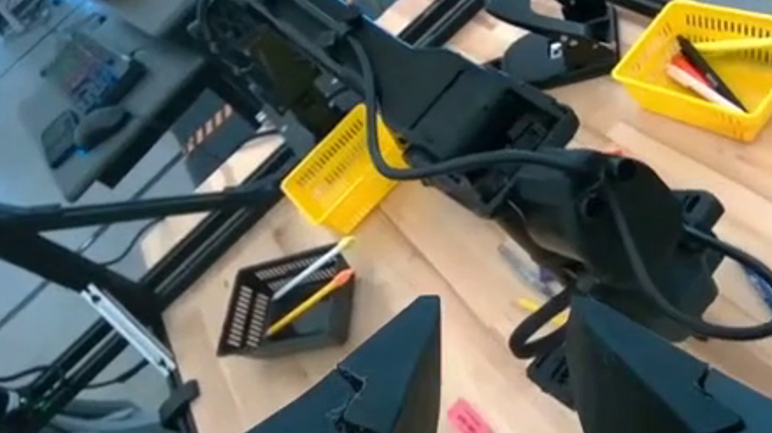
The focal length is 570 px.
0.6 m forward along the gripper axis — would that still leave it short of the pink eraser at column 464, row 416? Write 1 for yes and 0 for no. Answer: 0
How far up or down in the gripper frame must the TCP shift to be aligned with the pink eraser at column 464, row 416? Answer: 0.291 m down
